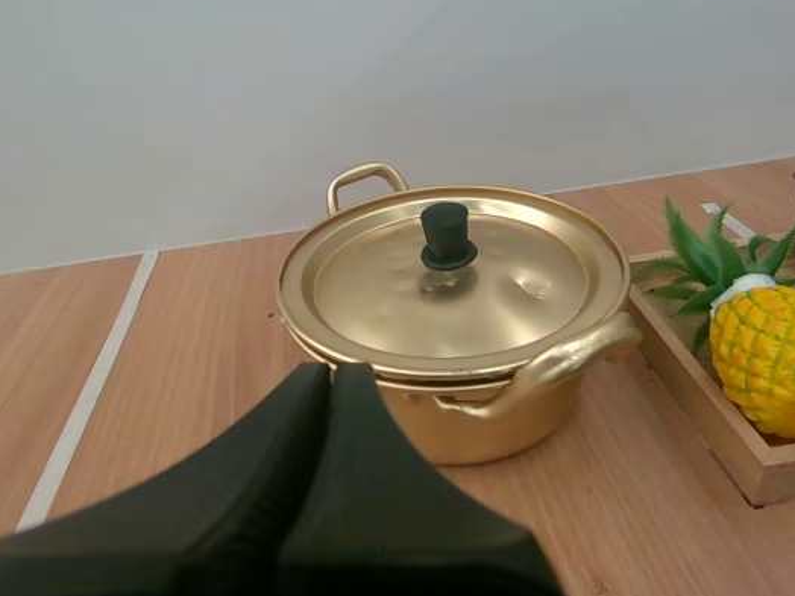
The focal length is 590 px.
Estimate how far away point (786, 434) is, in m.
0.243
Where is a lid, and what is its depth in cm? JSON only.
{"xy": [449, 284], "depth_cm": 27.3}
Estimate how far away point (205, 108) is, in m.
0.442
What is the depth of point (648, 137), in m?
0.498
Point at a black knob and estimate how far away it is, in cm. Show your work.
Position in the image: (449, 250)
Edges: (447, 202), (450, 268)
Size in pixels = sqrt((450 - 447)^2 + (268 - 202)^2) = 66 px
Physical size ≈ 3.2 cm
Distance = focal length * physical size / size in pixels = 590 * 3.2 / 66 = 28.6 cm
